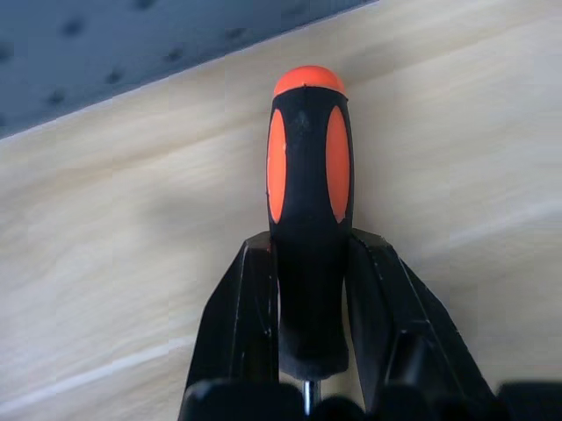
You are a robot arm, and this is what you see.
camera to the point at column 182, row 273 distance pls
12 centimetres

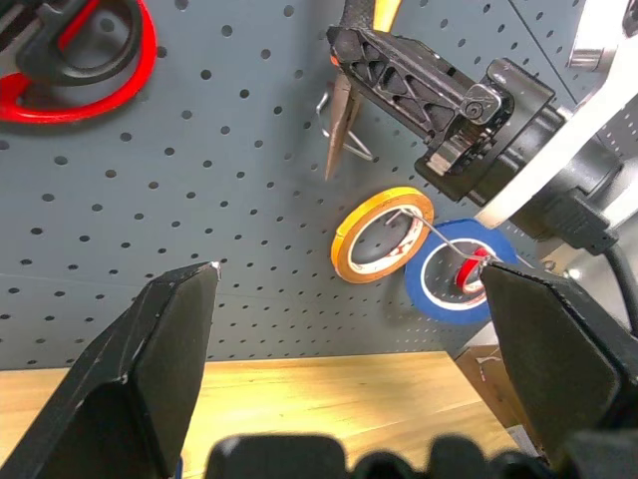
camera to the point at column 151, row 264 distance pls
27 centimetres

